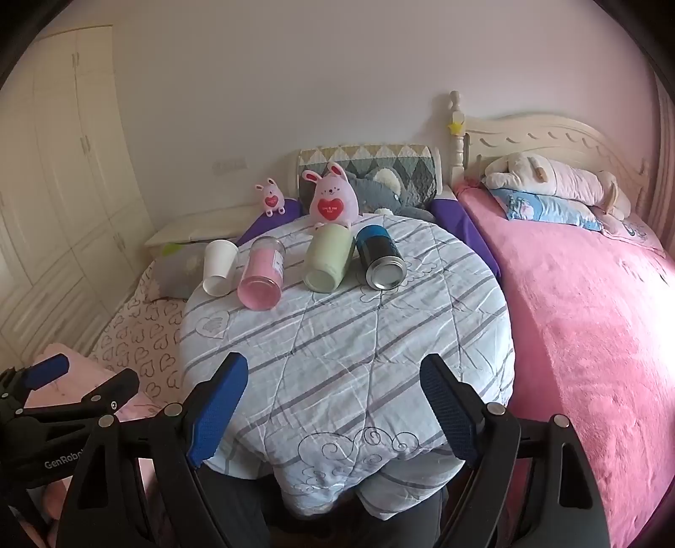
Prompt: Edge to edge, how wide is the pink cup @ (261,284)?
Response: 2.4 in

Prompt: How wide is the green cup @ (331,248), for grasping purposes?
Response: 2.8 in

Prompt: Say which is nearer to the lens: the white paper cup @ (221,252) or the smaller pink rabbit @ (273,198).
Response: the white paper cup

